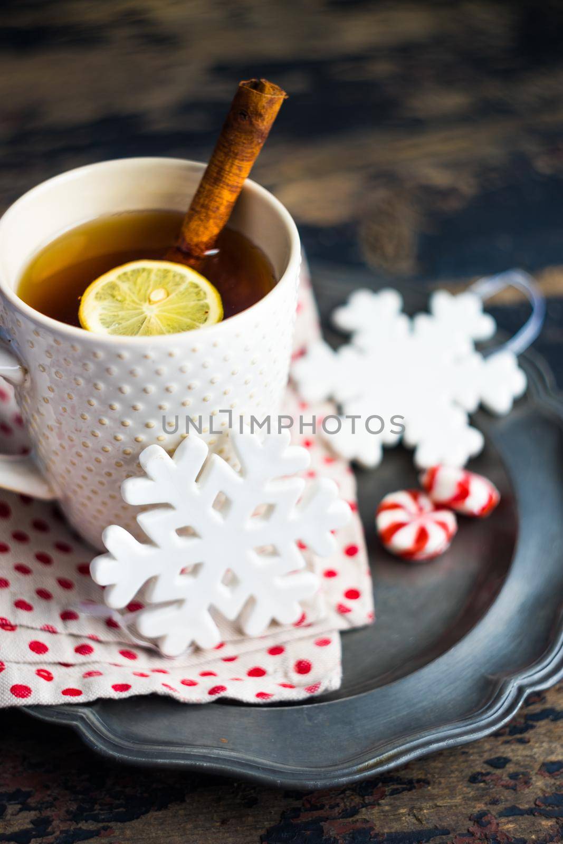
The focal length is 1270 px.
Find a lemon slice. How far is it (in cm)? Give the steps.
Location: (149, 299)
Edge pixels: (80, 305), (220, 298)
Size in pixels = √((220 − 80)² + (305 − 298)²) = 140 px
Actual size ≈ 3.9 cm
Depth = focal length × actual size / size in pixels = 1270 × 3.9 / 140 = 35.4 cm
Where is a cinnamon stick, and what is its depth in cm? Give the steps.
Location: (227, 169)
Edge pixels: (185, 264), (267, 81)
Size in pixels = √((267 − 185)² + (264 − 81)²) = 201 px
Actual size ≈ 5.8 cm
Depth = focal length × actual size / size in pixels = 1270 × 5.8 / 201 = 36.6 cm
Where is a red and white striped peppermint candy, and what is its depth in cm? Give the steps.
Location: (413, 525)
Edge pixels: (377, 509), (451, 541)
Size in pixels = √((451 − 377)² + (541 − 509)²) = 81 px
Actual size ≈ 2.6 cm
Depth = focal length × actual size / size in pixels = 1270 × 2.6 / 81 = 40.8 cm
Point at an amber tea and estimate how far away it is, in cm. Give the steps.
Location: (136, 243)
Edge pixels: (25, 268), (268, 261)
Size in pixels = √((268 − 25)² + (268 − 261)²) = 243 px
Actual size ≈ 7.3 cm
Depth = focal length × actual size / size in pixels = 1270 × 7.3 / 243 = 38.2 cm
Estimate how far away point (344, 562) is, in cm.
40.1
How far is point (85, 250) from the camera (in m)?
0.382
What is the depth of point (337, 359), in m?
0.464
